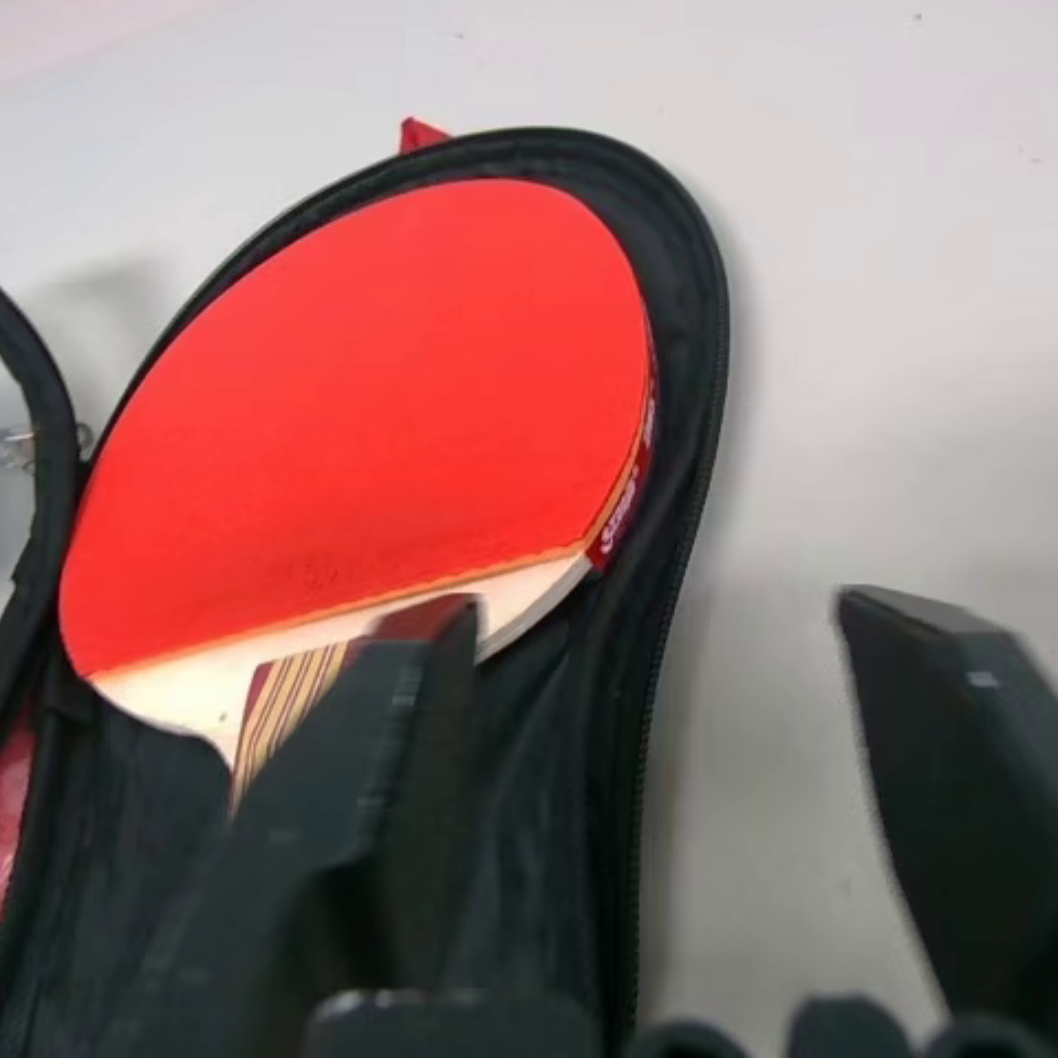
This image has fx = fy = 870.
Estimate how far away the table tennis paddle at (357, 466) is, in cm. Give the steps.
Actual size ≈ 14.2 cm
Endpoints: (63, 628), (643, 309)
Size in the image = √((643 − 63)² + (628 − 309)²) = 662 px
Depth = focal length × actual size / size in the image = 870 × 14.2 / 662 = 18.7 cm
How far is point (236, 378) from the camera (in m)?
0.21
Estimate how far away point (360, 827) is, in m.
0.06
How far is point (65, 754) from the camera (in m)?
0.17
